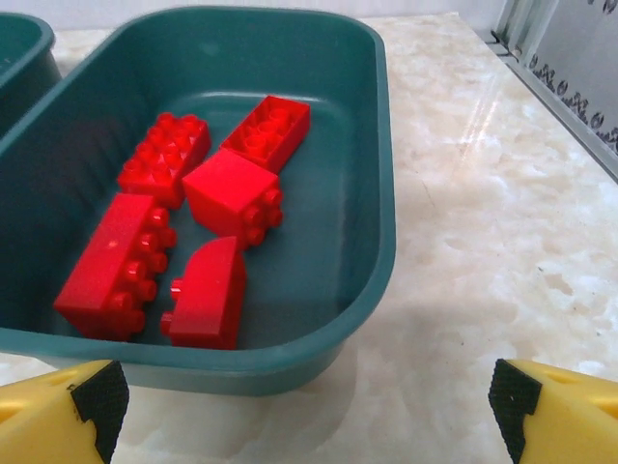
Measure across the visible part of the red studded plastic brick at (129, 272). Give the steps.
Physical span: about 3.5 cm
Endpoints: (86, 248), (156, 288)
Span in the image = sqrt((156 - 86)^2 + (288 - 248)^2) = 81 px
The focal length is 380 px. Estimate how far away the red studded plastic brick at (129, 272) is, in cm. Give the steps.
Depth = focal length * physical span / span in the image = 380 * 3.5 / 81 = 16.4 cm
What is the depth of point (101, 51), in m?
0.214
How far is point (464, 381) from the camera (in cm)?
16.3
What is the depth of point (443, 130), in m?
0.282
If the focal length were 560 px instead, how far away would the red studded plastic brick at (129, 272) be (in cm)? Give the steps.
Depth = focal length * physical span / span in the image = 560 * 3.5 / 81 = 24.2 cm
